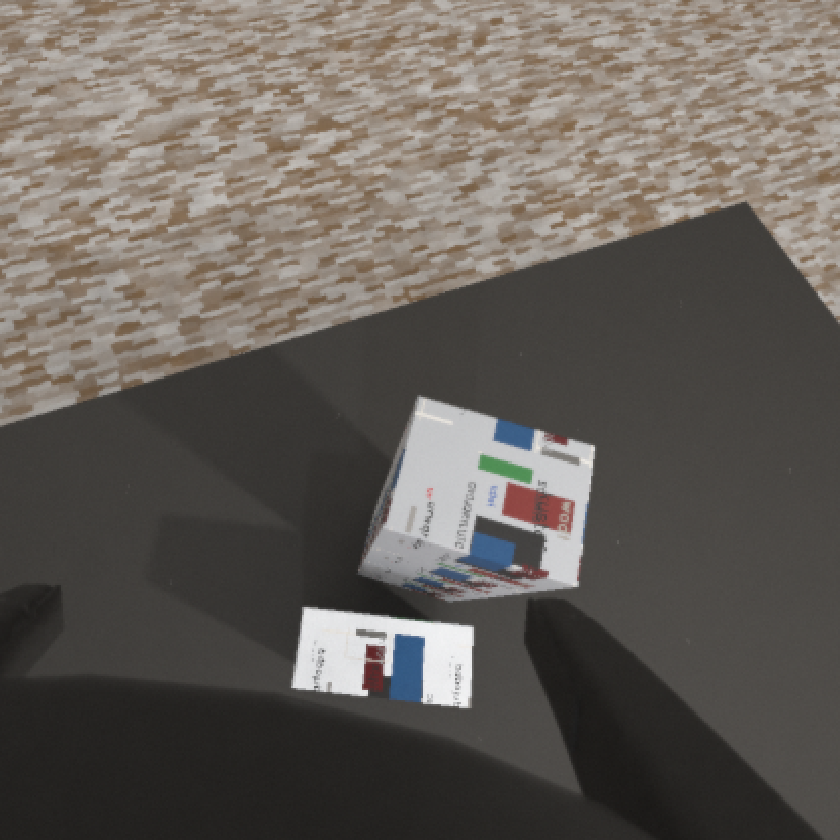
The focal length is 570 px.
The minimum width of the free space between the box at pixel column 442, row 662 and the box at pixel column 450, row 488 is 1.6 centimeters.
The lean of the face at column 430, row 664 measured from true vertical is 90 degrees.
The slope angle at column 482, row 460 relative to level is 0 degrees.
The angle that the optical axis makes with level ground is 70 degrees.
